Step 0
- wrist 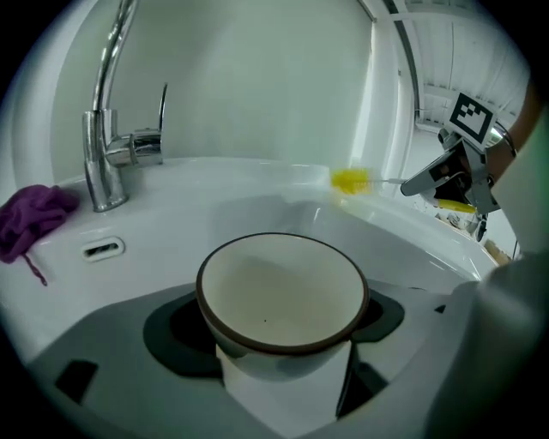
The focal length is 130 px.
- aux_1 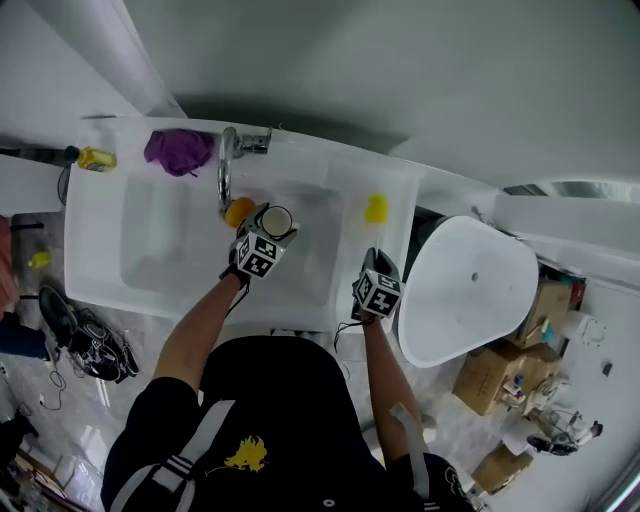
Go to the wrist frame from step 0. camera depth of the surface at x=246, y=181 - 22cm
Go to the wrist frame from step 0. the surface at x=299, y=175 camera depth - 32cm
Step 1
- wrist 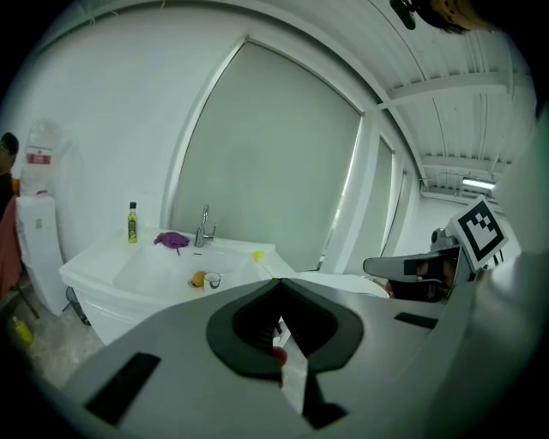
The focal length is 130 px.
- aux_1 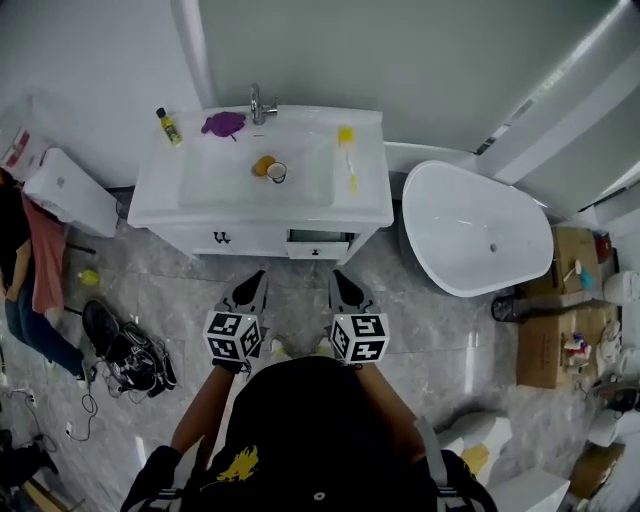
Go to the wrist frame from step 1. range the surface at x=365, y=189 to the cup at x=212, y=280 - 168cm
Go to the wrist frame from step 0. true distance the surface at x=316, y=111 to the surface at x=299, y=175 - 37cm
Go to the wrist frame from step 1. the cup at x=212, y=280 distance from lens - 54cm
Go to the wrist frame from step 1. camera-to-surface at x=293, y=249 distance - 122cm
